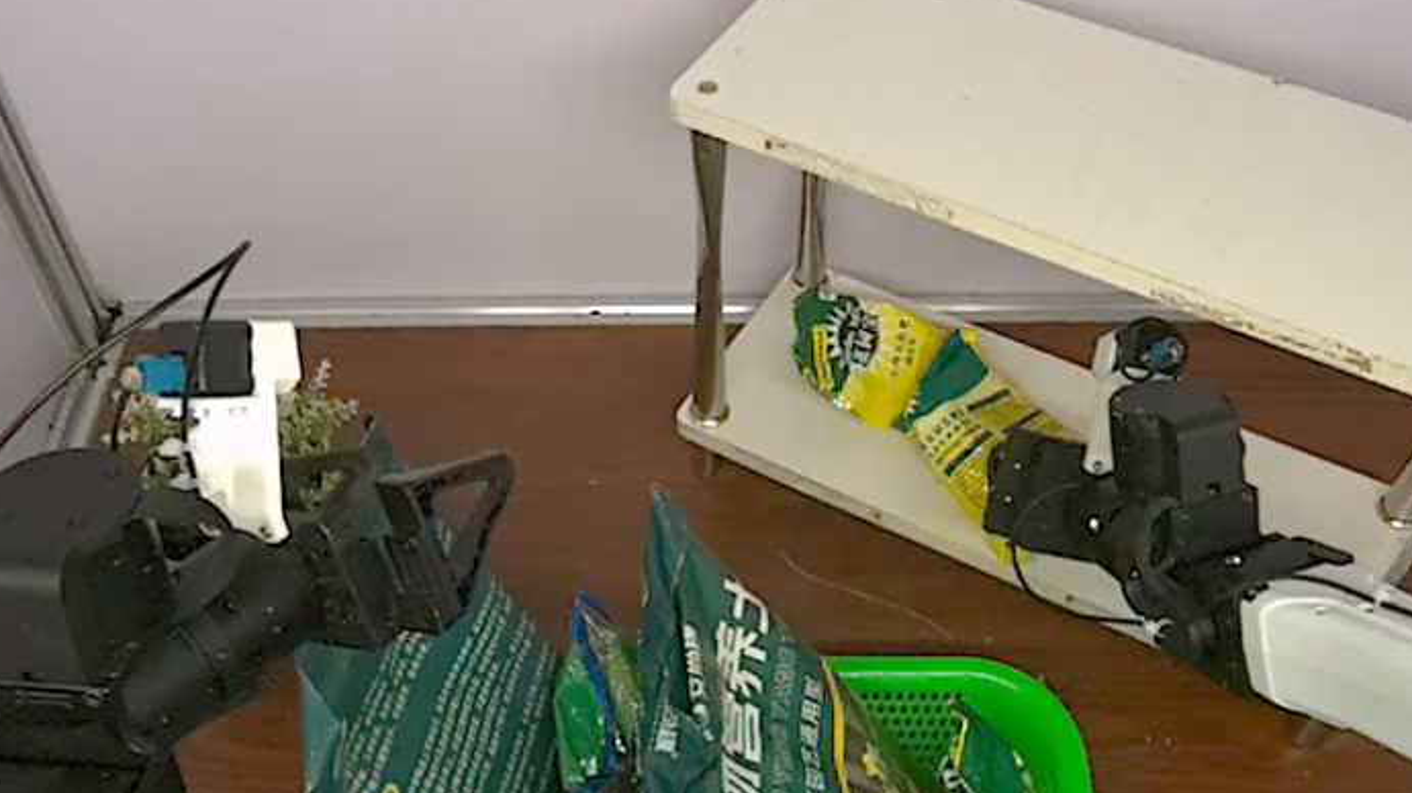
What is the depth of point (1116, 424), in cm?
77.0
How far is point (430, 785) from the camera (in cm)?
71.9
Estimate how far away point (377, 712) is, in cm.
70.9
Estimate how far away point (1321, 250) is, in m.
0.782
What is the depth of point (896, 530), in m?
1.033
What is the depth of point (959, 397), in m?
1.030
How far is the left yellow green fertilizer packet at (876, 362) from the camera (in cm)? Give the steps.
Endpoints: (788, 335), (964, 388)
True span ≈ 12.9 cm
Span in pixels = sqrt((964 - 788)^2 + (388 - 335)^2) = 184 px
Focal length ≈ 1480 px
Depth = focal length * true span / span in pixels = 1480 * 12.9 / 184 = 103.8 cm
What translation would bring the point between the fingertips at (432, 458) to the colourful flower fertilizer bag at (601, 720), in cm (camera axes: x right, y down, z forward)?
7.3, 13.9, 8.8
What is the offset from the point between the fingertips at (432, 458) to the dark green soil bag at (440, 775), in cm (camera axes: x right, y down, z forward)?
-0.2, 15.6, 3.2
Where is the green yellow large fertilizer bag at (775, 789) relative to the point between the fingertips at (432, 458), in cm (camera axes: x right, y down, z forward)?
16.2, 16.3, 3.1
